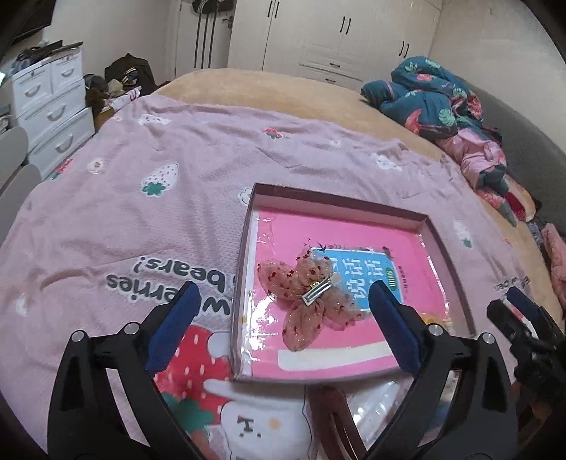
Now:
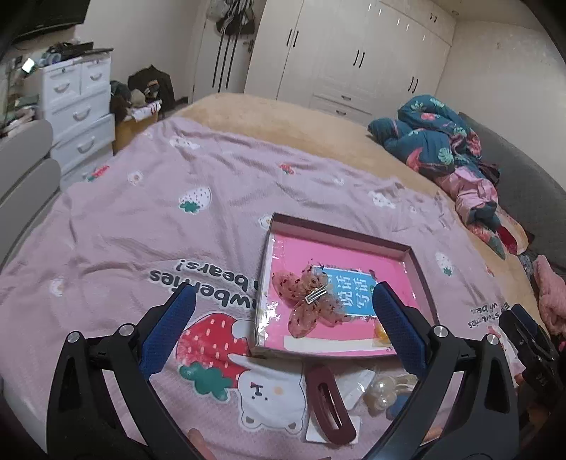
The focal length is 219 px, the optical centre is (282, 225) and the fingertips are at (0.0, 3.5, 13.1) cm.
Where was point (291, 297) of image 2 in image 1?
[283, 296]
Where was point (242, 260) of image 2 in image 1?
[216, 251]
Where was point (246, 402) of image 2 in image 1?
[233, 441]
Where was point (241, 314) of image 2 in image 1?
[219, 324]
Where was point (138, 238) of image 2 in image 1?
[94, 237]
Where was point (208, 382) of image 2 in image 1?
[182, 418]
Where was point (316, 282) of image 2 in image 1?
[316, 272]
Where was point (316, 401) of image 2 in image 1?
[325, 432]
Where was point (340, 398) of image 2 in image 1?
[354, 427]
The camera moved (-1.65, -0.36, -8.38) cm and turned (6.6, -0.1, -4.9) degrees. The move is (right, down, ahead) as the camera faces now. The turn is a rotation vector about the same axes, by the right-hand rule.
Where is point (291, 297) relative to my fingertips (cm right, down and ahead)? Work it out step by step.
Same point in image 1: (283, 296)
Lens distortion: small
Without the rotation = (283, 296) rotated by (-6.6, 0.1, 4.9) degrees = (276, 325)
Shift in y = 325 - 297 = 28 px
Pixels from centre = 325 - 225 = 100 px
Depth = (focal length * move down - pixels from centre * move ahead) / shift = (219 * (-0.36) - 100 * (-8.38)) / 28 = (-78.84 - (-838)) / 28 = 759.16 / 28 = 27.1 cm
Right of the camera ~ 1.1 cm
Down from the camera ~ 9.2 cm
Offset = (right, down, depth) - fingertips = (1.1, 9.2, 27.1) - (0.0, 3.5, 13.1) = (1.1, 5.7, 14.0) cm
Would the fingertips close on that exact spot? no
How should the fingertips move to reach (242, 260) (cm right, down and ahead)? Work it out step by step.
Same point in image 1: (216, 251)
Lens distortion: small
Without the rotation = (216, 251) rotated by (-6.6, 0.1, 4.9) degrees = (212, 271)
Shift in x = 212 - 242 = -30 px
Pixels from centre = 212 - 282 = -70 px
Depth = (focal length * move right - pixels from centre * move ahead) / shift = (219 * (-1.65) - (-70) * (-8.38)) / (-30) = (-361.35 - 586.6) / (-30) = -947.95 / (-30) = 31.6 cm
Right of the camera ~ -6.0 cm
Down from the camera ~ 5.2 cm
Offset = (right, down, depth) - fingertips = (-6.0, 5.2, 31.6) - (0.0, 3.5, 13.1) = (-6.0, 1.7, 18.5) cm
Would the fingertips close on that exact spot? no
